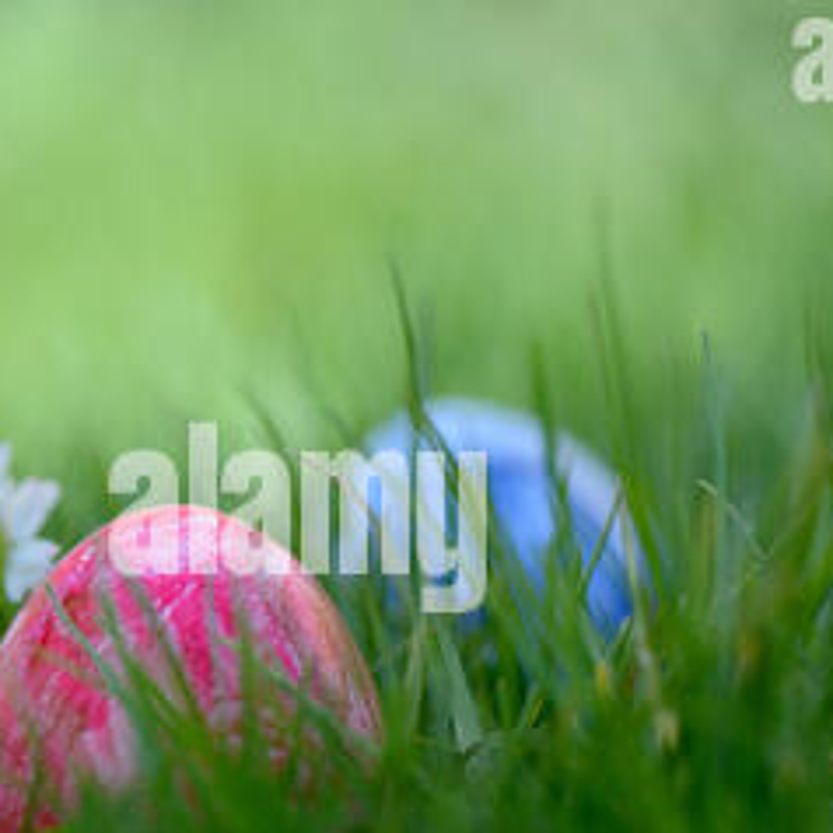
[request] nearer the camera? the blue easter egg at pixel (519, 495) or the pink easter egg at pixel (169, 635)
[reply] the pink easter egg
[request] Can you estimate how far the blue easter egg at pixel (519, 495) is from the pink easter egg at pixel (169, 635) (cm)? Round it.
[reply] 10cm
